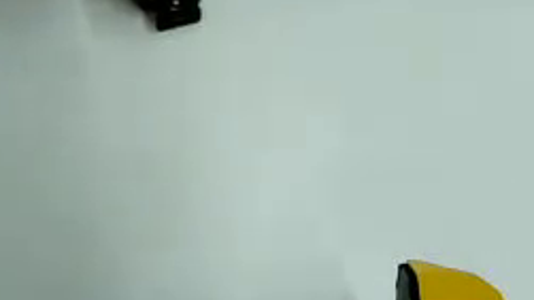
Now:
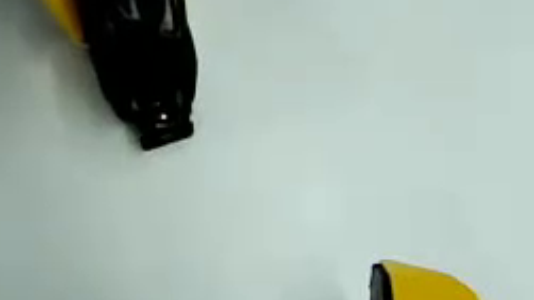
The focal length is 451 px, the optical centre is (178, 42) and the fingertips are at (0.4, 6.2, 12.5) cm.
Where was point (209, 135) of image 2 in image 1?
[214, 23]
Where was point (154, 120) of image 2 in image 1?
[168, 5]
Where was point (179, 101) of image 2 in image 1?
out of view
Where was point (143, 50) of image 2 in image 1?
out of view
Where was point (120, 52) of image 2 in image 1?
out of view
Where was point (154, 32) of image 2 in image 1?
out of view
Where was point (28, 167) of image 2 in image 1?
[51, 54]
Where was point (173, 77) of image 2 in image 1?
out of view
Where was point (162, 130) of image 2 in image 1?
[175, 13]
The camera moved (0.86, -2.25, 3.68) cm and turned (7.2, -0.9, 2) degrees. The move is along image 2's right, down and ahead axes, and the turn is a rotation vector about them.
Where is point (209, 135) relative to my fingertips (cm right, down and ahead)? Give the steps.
Match in image 1: (214, 23)
Lens distortion: small
With the camera's turn undone = (214, 23) rotated by (-7.2, 0.9, -2) degrees = (222, 78)
Disparity in y = 78 - 135 = -57 px
Pixels from centre = 78 - 42 = 36 px
Depth = (focal length · move down - pixels from centre · move ahead) / disparity = (451 · (-2.25) - 36 · 3.68) / (-57) = (-1014.75 - 132.48) / (-57) = -1147.23 / (-57) = 20.1 cm
Right of the camera = (x - centre x) · depth / focal length = (209 - 178) · 20.1 / 451 = 1.4 cm
Down from the camera = (y - centre y) · depth / focal length = (135 - 42) · 20.1 / 451 = 4.1 cm
From the fingertips = (right, down, depth) - fingertips = (1.4, 4.1, 20.1) - (0.4, 6.2, 12.5) = (1.0, -2.1, 7.6) cm
Is that point where the fingertips would close? no
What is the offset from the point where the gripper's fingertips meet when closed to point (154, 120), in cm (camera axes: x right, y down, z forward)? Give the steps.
Match in image 1: (168, 5)
Lens distortion: small
With the camera's turn undone = (168, 5) rotated by (-7.2, 0.9, -2) degrees = (175, 62)
Disparity in y = 62 - 120 = -58 px
Pixels from centre = 62 - 42 = 20 px
Depth = (focal length · move down - pixels from centre · move ahead) / disparity = (451 · (-2.25) - 20 · 3.68) / (-58) = (-1014.75 - 73.6) / (-58) = -1088.35 / (-58) = 18.8 cm
Right of the camera = (x - centre x) · depth / focal length = (154 - 178) · 18.8 / 451 = -1.0 cm
Down from the camera = (y - centre y) · depth / focal length = (120 - 42) · 18.8 / 451 = 3.3 cm
From the fingertips = (right, down, depth) - fingertips = (-1.0, 3.3, 18.8) - (0.4, 6.2, 12.5) = (-1.4, -2.9, 6.3) cm
Is that point where the fingertips would close? no
